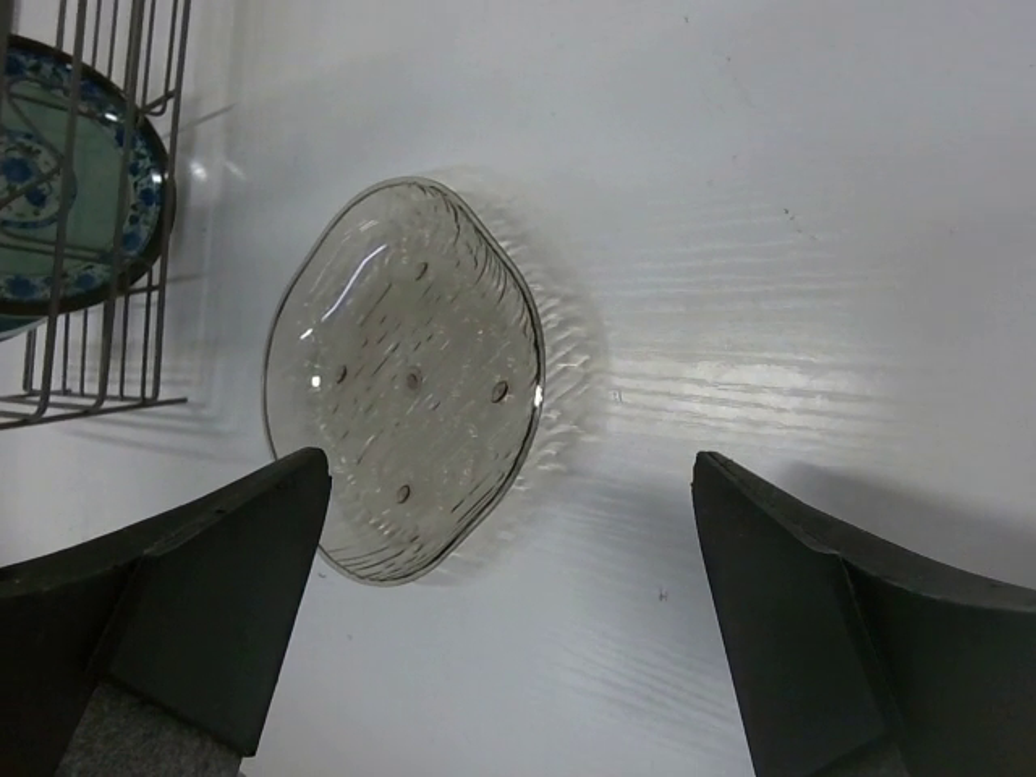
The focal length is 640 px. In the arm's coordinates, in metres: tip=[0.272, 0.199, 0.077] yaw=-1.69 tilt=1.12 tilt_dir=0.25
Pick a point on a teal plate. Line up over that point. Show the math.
Teal plate: at (38, 84)
Where the gripper would land: (634, 465)
Offset right in the picture ~ -0.309 m
Offset up in the picture ~ 0.204 m
Picture right, in the arm's axes = (cos(yaw), sin(yaw)) = (cos(-1.69), sin(-1.69)) = (-0.119, -0.993)
Picture up, in the arm's axes = (-sin(yaw), cos(yaw)) = (0.993, -0.119)
Move = offset right * picture right + offset up * picture up = -0.309 * (-0.119, -0.993) + 0.204 * (0.993, -0.119) = (0.239, 0.283) m
New position = tip + move = (0.272, 0.199) + (0.239, 0.283) = (0.511, 0.482) m
Length of the move = sqrt(0.239**2 + 0.283**2) = 0.370 m
Lined up before moving (within 0.02 m)? 0.370 >= 0.02, so no
